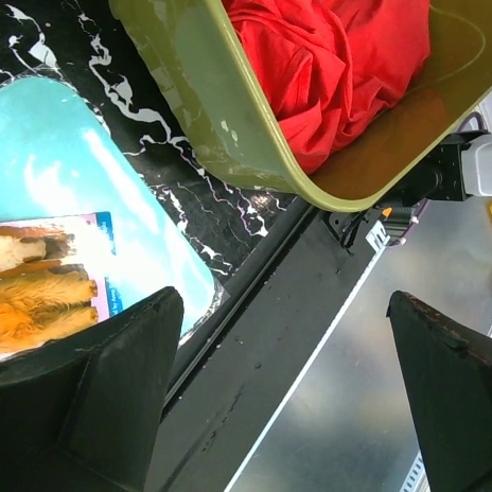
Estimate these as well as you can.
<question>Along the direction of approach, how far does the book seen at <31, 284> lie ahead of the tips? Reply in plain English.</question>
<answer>Estimated 9.6 cm.</answer>
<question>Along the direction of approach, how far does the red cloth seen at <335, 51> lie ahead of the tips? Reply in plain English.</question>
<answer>Estimated 28.3 cm.</answer>
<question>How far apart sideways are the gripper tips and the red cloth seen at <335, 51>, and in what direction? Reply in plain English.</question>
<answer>Should be 3.8 cm to the right.</answer>
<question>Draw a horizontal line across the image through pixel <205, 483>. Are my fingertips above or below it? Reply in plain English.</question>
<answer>The fingertips appear above pixel <205, 483> in the image.</answer>
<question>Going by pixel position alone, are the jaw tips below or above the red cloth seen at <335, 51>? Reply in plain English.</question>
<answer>In the picture, the jaw tips are below the red cloth seen at <335, 51>.</answer>
